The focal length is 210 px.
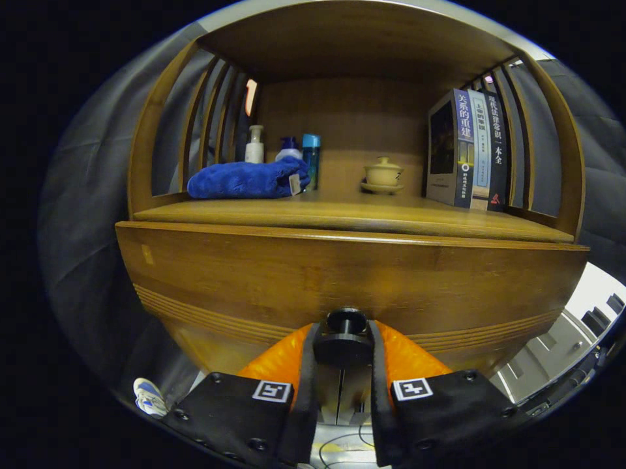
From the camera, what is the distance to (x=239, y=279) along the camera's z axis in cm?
14.6

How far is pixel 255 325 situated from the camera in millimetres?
158

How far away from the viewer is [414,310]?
0.428 feet

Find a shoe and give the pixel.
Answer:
(149,396)

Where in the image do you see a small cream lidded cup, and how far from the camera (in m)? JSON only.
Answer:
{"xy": [383, 174], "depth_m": 0.386}

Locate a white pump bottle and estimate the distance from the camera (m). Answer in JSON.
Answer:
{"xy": [255, 144], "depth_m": 0.447}

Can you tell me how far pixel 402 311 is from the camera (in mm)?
132

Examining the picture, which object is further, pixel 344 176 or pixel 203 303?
pixel 344 176

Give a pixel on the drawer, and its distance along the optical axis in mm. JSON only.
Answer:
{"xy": [346, 277], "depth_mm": 130}

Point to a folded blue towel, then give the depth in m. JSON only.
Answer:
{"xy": [245, 179], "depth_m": 0.275}

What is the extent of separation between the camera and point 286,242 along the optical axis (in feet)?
0.427

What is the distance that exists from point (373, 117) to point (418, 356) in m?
0.544

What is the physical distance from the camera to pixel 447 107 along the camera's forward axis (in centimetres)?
25.0

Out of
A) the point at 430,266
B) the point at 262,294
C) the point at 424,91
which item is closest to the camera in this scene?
the point at 430,266

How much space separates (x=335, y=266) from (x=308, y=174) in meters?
0.360

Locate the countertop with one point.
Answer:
(353, 218)

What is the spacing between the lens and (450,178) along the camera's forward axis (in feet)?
0.922

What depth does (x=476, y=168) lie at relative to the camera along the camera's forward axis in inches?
9.49

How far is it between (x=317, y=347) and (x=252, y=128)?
518 mm

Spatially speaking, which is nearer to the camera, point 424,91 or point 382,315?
point 382,315

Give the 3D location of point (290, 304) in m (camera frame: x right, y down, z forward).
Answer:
(-0.018, 0.058, 0.145)

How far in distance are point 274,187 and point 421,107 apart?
0.454 meters

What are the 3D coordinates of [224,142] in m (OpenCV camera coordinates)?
(-0.199, -0.224, 0.382)
